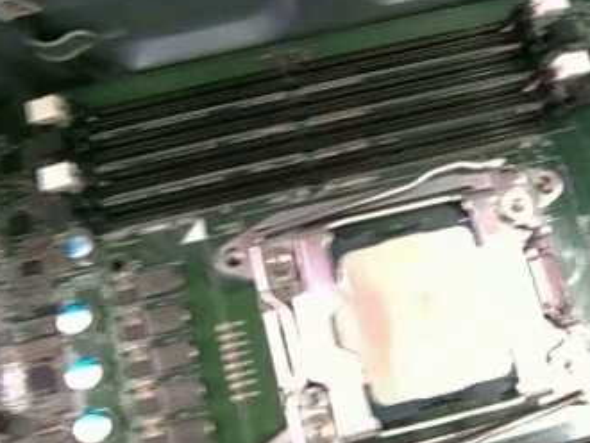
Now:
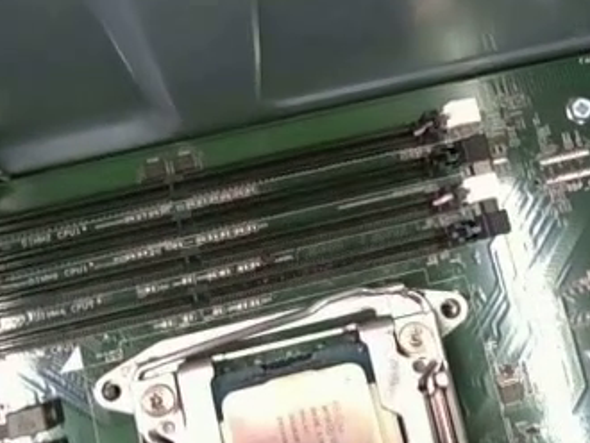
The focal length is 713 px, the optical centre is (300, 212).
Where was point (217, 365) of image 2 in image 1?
[333, 231]
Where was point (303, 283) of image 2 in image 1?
[407, 161]
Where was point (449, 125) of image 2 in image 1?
[539, 13]
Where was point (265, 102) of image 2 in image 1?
[373, 0]
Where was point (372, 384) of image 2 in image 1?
[479, 247]
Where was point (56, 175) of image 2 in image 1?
[180, 69]
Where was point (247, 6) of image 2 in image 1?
out of view
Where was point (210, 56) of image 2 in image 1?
out of view
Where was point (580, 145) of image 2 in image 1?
out of view
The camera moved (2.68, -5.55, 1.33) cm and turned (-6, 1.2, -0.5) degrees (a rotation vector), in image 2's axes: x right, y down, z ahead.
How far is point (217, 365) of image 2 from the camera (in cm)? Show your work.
Same point in image 1: (333, 231)
Lens distortion: small
With the camera's turn undone = (333, 231) rotated by (6, -1.2, 0.5) degrees = (318, 156)
Parallax in y = 156 - 365 = -209 px
Pixels from centre = 156 - 212 = -56 px
Depth = (focal length * move down - pixels from centre * move ahead) / parallax = (713 * (-5.55) - (-56) * 1.33) / (-209) = (-3957.15 - (-74.48)) / (-209) = -3882.67 / (-209) = 18.6 cm
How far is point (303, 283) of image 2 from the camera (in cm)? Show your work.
Same point in image 1: (407, 161)
Lens distortion: small
With the camera's turn undone = (407, 161) rotated by (6, -1.2, 0.5) degrees = (394, 86)
Parallax in y = 86 - 283 = -197 px
Pixels from centre = 86 - 212 = -126 px
Depth = (focal length * move down - pixels from centre * move ahead) / parallax = (713 * (-5.55) - (-126) * 1.33) / (-197) = (-3957.15 - (-167.58)) / (-197) = -3789.57 / (-197) = 19.2 cm
